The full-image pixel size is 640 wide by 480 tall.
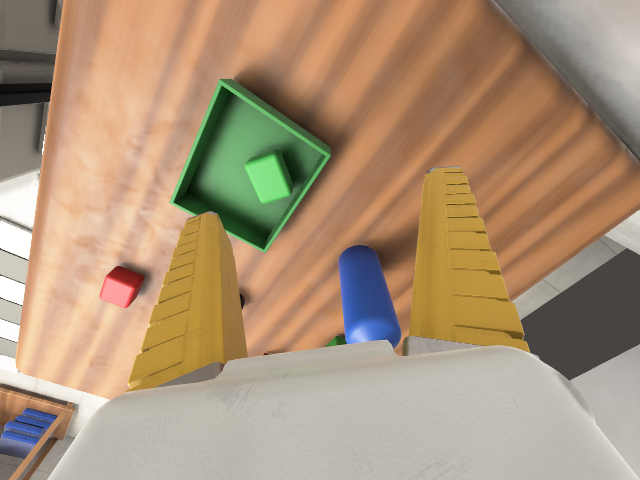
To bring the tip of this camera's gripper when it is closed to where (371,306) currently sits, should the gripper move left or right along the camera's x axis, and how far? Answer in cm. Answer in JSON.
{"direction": "right", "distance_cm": 5.0}

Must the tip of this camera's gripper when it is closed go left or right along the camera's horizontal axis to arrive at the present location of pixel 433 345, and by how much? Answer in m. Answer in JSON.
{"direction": "right", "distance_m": 0.023}

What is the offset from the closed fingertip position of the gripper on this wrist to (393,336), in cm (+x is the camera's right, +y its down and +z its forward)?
(6.9, 10.9, 9.0)

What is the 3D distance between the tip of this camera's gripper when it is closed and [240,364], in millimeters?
119

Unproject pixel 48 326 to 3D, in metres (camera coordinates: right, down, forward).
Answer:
(-0.449, 0.143, 0.449)

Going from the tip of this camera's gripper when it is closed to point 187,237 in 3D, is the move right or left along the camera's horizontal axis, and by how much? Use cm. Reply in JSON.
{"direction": "left", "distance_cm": 6.7}

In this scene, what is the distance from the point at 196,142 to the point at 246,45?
101 mm

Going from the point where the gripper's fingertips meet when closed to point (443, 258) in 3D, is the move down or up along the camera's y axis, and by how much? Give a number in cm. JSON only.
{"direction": "down", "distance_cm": 2.4}

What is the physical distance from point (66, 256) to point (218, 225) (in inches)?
14.78

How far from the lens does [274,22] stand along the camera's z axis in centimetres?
24.5

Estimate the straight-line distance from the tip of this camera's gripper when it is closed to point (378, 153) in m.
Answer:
0.17

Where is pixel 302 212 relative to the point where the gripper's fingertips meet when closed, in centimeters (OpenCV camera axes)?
(-2.3, -1.7, 17.3)

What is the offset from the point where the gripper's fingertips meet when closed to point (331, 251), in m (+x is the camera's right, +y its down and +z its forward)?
(0.015, 0.034, 0.203)

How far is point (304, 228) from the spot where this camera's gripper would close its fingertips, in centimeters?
18.6

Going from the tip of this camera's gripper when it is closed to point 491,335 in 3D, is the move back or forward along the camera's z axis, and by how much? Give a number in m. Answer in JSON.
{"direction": "back", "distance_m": 0.108}

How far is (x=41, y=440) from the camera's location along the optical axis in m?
1.84

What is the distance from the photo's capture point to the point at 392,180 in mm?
319

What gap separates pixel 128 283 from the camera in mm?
370

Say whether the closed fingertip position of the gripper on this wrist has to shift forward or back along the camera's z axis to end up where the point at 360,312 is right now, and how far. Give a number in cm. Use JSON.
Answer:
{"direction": "forward", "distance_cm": 9.8}

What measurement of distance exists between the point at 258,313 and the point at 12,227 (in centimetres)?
157.0
